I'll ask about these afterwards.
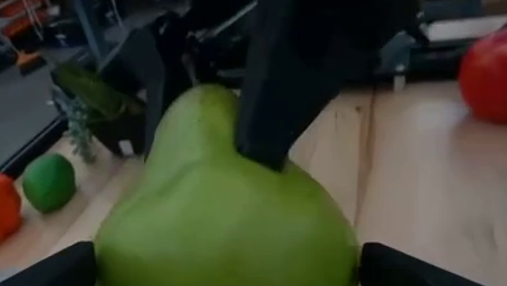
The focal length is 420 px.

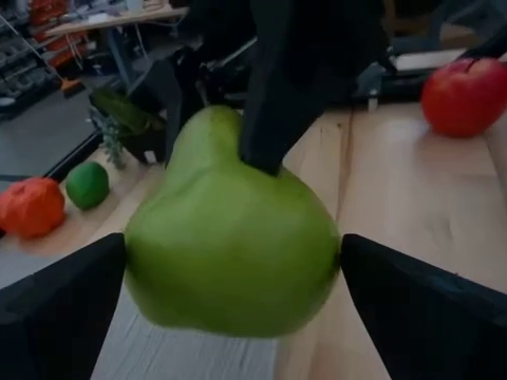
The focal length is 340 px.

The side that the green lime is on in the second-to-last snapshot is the left.
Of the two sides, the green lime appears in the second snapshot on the left.
